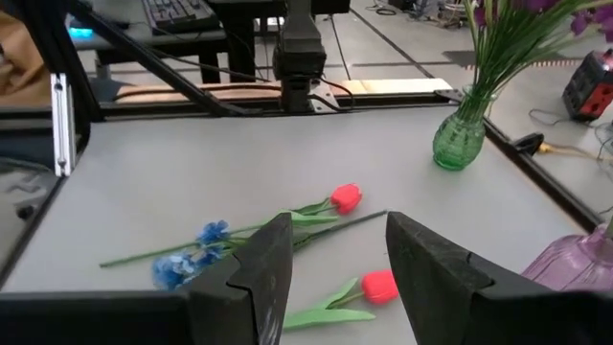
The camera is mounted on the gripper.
Operator: what's the side-to-side gap from the fingers to the green vase at pixel (458, 141)
I need it in metres. Use signs: + is right.
Robot: 0.221
Operator: What's the approach-axis offset to the green vase at pixel (458, 141) from the fingertips? I need it in metres.
Robot: 0.377
